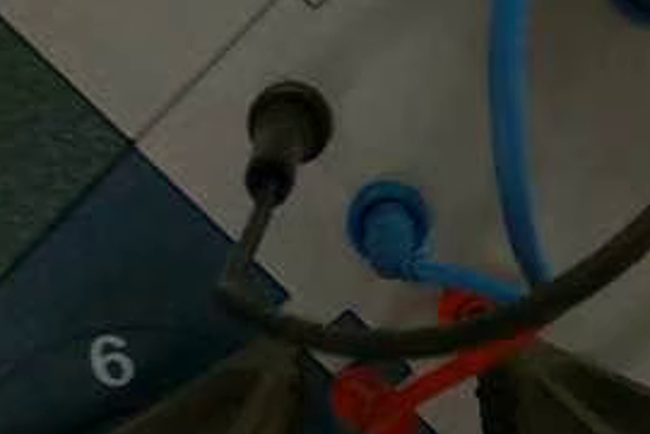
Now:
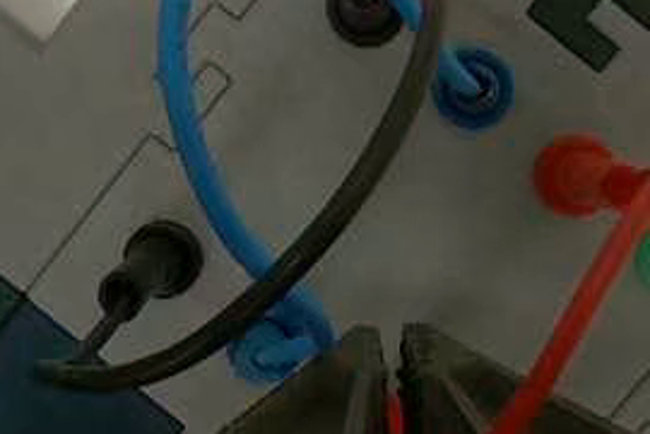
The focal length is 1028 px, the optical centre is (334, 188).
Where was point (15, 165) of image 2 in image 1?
[135, 2]
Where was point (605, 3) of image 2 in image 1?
out of view
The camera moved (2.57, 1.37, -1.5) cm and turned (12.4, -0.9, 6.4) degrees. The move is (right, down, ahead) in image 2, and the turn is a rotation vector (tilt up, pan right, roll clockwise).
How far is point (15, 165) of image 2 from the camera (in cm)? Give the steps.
In image 1: (135, 2)
Lens distortion: small
With the camera's turn undone = (135, 2) rotated by (-12.4, 0.9, -6.4) degrees = (147, 248)
Disparity in x = 147 − 15 = 132 px
Pixels from centre = 147 − 334 = -187 px
Depth = (focal length × move right − pixels from centre × move ahead) ÷ disparity = (1028 × 2.57 − (-187) × (-1.5)) ÷ 132 = (2641.96 − 280.5) ÷ 132 = 2361.46 ÷ 132 = 17.9 cm
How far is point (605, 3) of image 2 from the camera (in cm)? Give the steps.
In image 1: out of view, so can't triangulate
Depth by eye ≈ 17.1 cm
